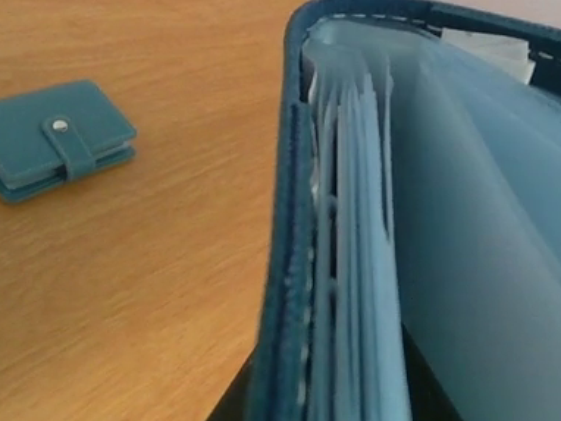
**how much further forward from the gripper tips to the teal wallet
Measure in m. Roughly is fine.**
0.27 meters.

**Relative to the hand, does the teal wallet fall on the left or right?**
Left.

